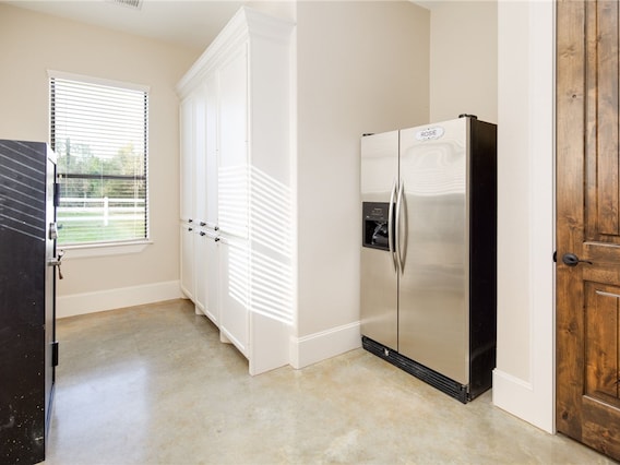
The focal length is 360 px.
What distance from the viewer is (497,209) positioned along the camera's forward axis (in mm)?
2239

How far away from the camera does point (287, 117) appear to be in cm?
266

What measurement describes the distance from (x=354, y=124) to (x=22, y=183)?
2186mm

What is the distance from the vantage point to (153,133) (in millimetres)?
4222

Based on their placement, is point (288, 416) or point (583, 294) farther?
point (288, 416)

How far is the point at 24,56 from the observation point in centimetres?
354

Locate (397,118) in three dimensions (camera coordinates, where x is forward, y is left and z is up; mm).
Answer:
(3192, -785, 1018)

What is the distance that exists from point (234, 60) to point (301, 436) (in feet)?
8.46

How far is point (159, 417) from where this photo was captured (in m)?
2.07

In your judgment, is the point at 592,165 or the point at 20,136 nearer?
the point at 592,165

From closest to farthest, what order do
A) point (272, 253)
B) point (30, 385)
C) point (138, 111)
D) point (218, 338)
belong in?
point (30, 385), point (272, 253), point (218, 338), point (138, 111)

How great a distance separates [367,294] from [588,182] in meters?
1.63

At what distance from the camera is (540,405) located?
74.8 inches

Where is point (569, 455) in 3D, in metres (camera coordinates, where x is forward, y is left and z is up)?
(1.70, -1.24, -1.07)

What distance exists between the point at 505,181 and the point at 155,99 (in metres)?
3.85

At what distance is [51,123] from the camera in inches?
146

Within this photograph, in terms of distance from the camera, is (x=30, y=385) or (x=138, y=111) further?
(x=138, y=111)

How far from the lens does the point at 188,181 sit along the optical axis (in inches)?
159

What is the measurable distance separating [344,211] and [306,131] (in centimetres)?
69

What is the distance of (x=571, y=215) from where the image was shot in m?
1.77

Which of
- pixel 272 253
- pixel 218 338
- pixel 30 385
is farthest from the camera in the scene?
pixel 218 338

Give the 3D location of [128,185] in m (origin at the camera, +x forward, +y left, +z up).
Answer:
(4.15, 2.09, 0.55)

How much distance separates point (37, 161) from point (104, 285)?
2764 mm
